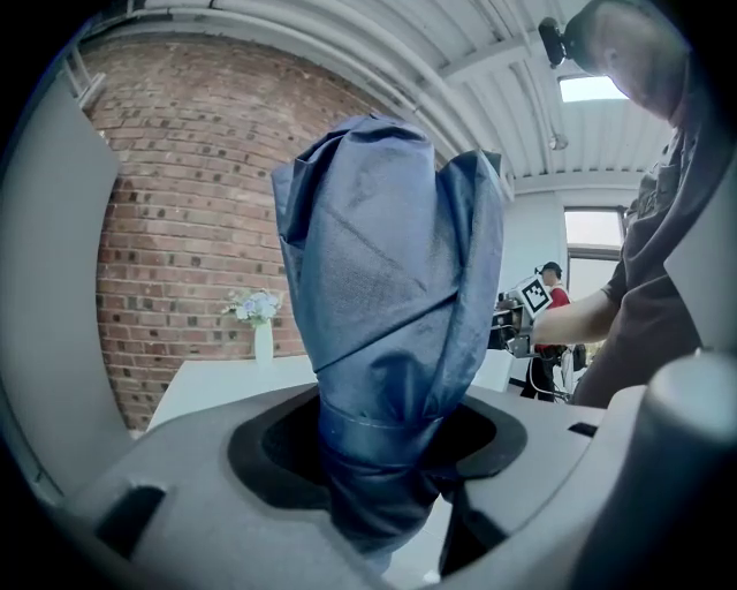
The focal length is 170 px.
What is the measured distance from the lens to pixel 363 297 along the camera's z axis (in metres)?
0.07

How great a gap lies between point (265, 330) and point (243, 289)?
0.20 m

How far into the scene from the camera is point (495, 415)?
0.06 meters

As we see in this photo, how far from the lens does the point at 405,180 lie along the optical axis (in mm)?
69

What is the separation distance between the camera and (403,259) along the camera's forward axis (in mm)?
69

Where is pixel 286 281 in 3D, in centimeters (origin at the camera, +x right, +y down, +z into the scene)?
(-39.5, -6.1, 74.1)

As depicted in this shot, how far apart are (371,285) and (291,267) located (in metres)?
0.04

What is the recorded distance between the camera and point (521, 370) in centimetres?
182.8

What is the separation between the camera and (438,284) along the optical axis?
0.07 meters

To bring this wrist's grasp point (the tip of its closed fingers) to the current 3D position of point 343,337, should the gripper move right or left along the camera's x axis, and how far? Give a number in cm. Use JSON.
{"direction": "left", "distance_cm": 2.0}

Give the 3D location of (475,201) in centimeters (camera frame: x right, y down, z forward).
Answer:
(4.4, -4.1, 6.4)

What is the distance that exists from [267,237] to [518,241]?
2.72 meters

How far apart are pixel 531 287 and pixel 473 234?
32.4 centimetres

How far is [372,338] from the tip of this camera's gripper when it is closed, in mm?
55

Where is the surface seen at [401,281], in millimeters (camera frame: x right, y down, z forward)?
(11, -5, 69)

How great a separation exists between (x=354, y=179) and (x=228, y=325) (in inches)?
32.09

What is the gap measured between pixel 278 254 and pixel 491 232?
31.88 inches

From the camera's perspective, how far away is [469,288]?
0.07 m

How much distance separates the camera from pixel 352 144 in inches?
2.69

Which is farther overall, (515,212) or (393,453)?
(515,212)

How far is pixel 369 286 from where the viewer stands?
0.07m

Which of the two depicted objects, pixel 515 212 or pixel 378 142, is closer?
pixel 378 142

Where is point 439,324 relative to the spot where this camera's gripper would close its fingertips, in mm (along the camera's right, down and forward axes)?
(19, -41, -41)

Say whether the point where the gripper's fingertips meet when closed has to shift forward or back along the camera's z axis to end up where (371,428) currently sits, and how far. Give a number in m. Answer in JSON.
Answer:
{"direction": "back", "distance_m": 0.043}
